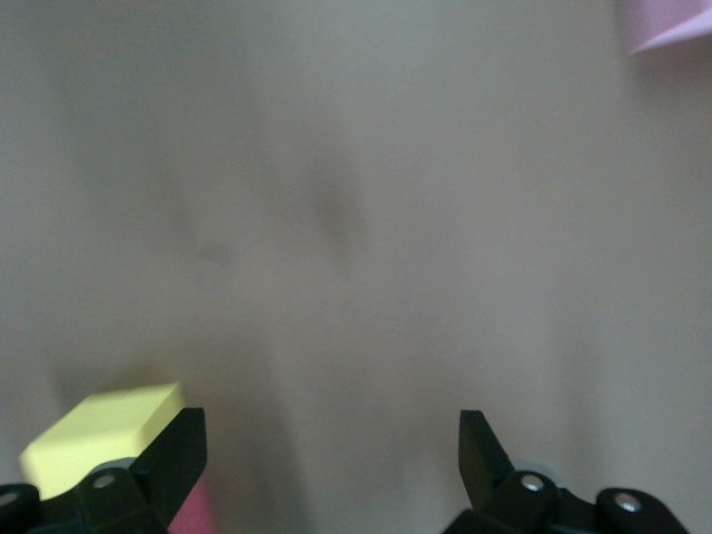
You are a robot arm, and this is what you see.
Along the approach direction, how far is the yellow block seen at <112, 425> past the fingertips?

Around 7.9 cm to go.

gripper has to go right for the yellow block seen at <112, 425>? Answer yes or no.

no

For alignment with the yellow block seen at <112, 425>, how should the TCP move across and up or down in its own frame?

It's 13.2 cm left and 3.3 cm down in the gripper's frame.

